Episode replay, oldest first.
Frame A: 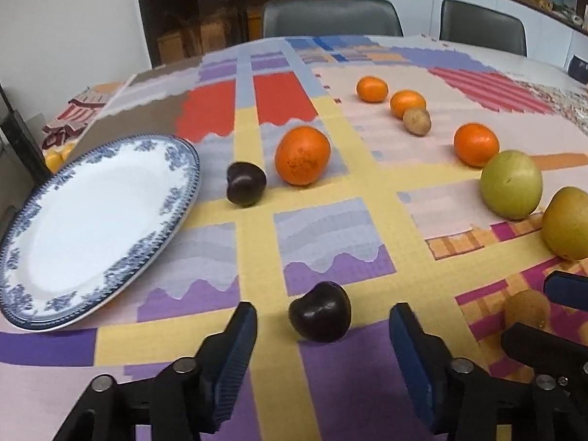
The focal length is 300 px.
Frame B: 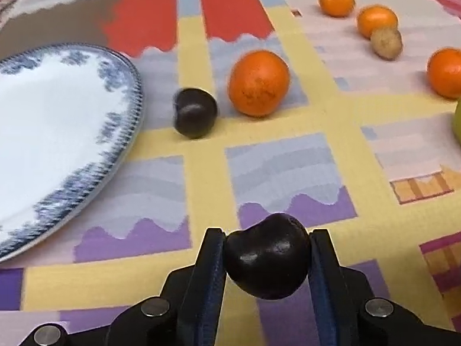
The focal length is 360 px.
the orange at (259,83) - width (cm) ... 3.7
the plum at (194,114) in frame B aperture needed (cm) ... 2.6
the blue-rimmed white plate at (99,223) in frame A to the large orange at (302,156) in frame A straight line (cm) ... 16.7
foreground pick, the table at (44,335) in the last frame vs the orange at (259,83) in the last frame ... table
